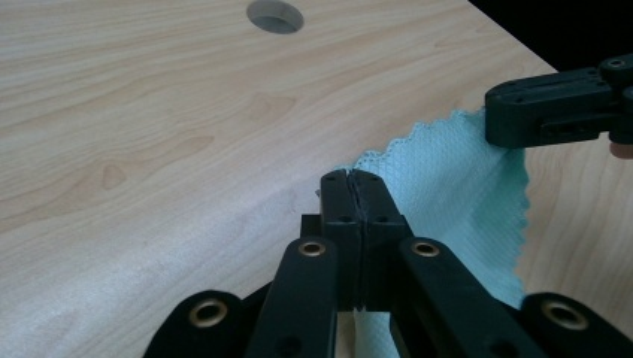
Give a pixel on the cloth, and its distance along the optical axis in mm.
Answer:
(454, 185), 134 mm

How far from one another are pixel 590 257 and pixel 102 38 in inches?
14.58

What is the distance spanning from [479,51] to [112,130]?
13.44 inches

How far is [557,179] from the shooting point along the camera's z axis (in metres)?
0.26

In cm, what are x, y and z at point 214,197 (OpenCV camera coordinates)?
(-5.7, 1.0, 18.0)

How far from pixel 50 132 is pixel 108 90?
4.1 centimetres

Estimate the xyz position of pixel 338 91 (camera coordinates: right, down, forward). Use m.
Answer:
(0.017, -0.068, 0.250)

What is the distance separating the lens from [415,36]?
0.32m

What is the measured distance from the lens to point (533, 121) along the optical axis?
5.14 inches

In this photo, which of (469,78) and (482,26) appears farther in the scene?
(482,26)

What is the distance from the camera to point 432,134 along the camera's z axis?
0.426ft

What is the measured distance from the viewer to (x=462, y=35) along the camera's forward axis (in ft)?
1.13

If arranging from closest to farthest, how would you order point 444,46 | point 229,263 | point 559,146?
1. point 229,263
2. point 559,146
3. point 444,46

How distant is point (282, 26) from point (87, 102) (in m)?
0.17

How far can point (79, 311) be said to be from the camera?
13.8cm

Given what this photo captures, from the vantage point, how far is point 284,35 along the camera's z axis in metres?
0.27

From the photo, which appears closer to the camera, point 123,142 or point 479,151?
point 479,151

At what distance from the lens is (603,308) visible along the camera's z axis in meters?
0.20
